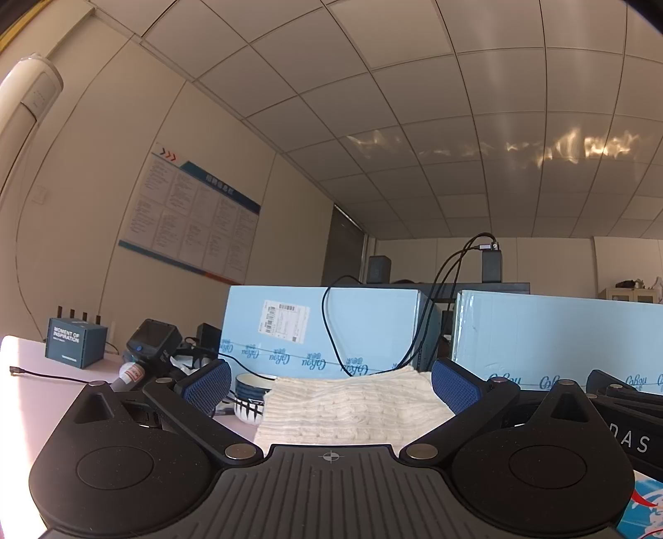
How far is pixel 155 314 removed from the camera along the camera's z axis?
1901 mm

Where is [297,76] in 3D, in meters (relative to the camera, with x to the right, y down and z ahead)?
(-0.259, -1.546, 1.888)

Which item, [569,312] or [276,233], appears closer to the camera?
[569,312]

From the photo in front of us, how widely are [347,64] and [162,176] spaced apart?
152.2cm

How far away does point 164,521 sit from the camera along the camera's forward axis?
0.035m

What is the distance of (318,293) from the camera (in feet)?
2.011

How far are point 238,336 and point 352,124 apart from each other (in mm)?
2278

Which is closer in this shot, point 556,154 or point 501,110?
point 501,110

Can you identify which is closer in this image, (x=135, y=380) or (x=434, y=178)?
(x=135, y=380)

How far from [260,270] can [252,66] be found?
1782mm

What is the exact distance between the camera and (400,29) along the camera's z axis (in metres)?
1.355

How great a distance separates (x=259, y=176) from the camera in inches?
108.13

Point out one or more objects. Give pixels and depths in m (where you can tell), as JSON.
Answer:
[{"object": "striped bowl", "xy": [249, 397], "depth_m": 0.503}, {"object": "folded cream cable-knit garment", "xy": [352, 404]}, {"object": "small blue box", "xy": [73, 346], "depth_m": 0.514}]

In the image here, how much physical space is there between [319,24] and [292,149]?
151.5cm

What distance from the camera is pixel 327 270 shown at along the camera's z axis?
3815mm

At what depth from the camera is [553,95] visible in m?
1.461

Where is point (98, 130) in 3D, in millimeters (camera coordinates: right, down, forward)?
(-1519, -1007, 1379)

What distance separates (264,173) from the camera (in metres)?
2.800
